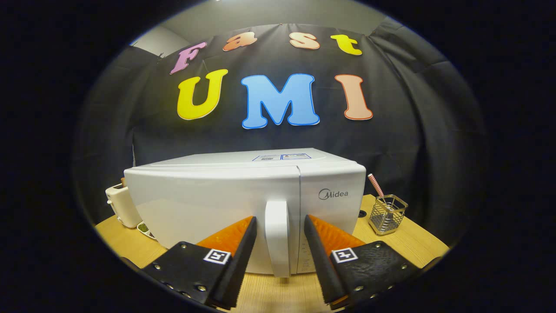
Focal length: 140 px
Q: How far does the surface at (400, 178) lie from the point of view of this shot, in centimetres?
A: 53.3 cm
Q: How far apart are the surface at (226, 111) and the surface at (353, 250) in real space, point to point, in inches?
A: 27.0 in
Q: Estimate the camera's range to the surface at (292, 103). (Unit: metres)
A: 0.570 m
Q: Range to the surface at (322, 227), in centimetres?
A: 11.0 cm
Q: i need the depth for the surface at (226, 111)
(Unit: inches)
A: 23.0 in
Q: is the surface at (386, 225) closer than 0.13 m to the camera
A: No
